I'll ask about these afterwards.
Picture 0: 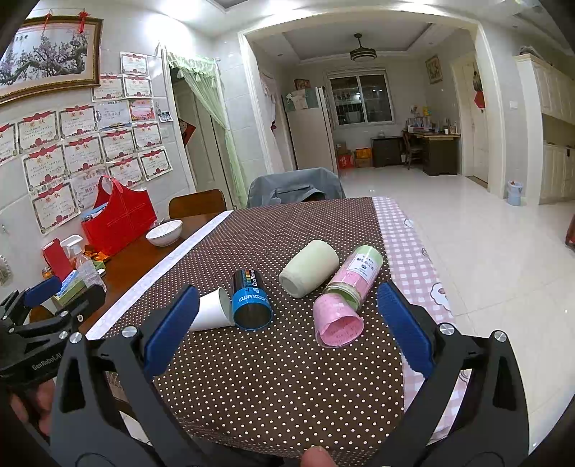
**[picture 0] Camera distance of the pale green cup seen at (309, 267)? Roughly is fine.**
0.39 m

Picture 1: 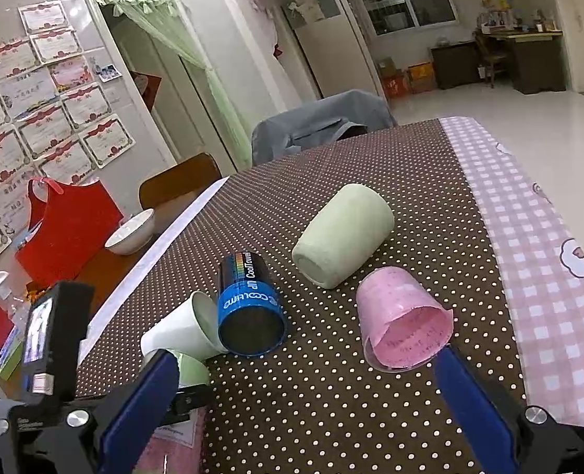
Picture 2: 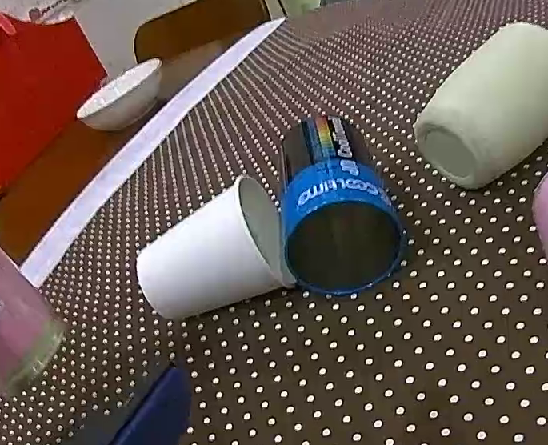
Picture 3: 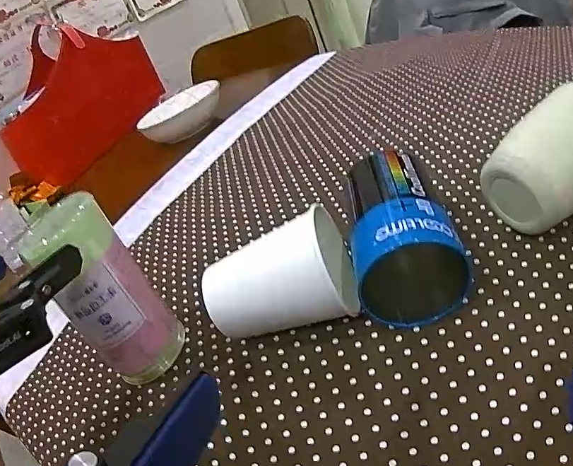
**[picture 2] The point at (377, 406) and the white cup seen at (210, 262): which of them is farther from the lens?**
the white cup seen at (210, 262)

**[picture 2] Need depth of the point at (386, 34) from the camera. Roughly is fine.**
0.59 m

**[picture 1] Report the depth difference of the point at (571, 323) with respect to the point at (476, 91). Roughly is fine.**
-3.11 m

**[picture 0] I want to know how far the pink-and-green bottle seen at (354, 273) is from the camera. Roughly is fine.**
0.34 m

